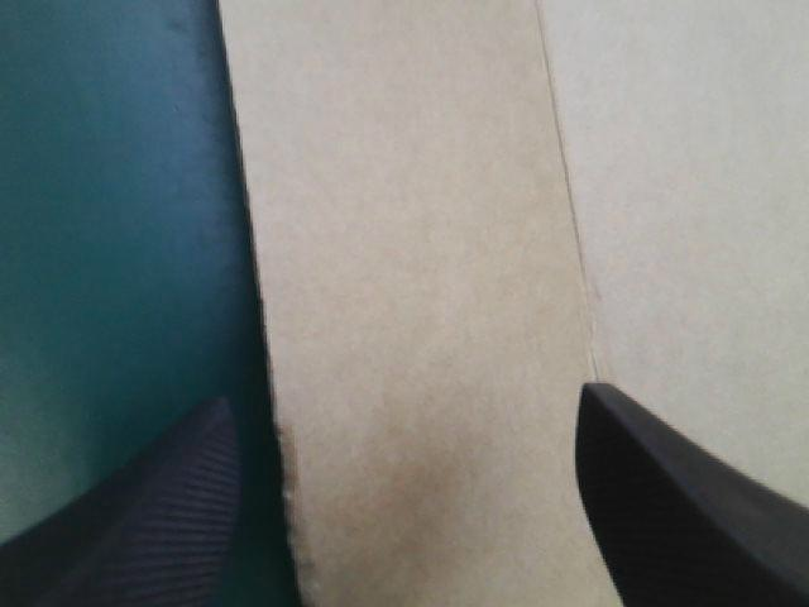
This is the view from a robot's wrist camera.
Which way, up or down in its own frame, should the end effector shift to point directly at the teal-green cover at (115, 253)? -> The gripper should go up.
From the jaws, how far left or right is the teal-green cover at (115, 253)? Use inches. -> 2.6 inches to the left or so.
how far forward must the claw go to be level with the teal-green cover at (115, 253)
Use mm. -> The teal-green cover at (115, 253): 38 millimeters.
